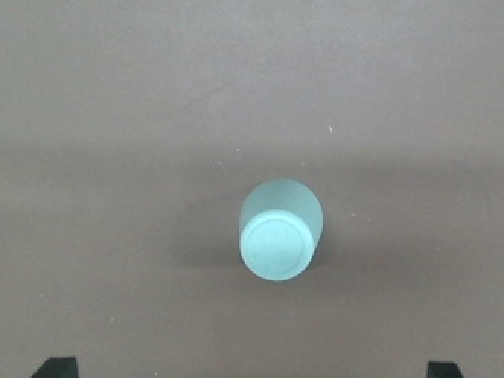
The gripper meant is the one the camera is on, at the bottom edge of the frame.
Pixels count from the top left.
The lateral move that lines the hand up with the light blue cup is 0.2 cm right.
Along the gripper's pointing direction, the light blue cup lies ahead of the fingertips by 28.3 cm.
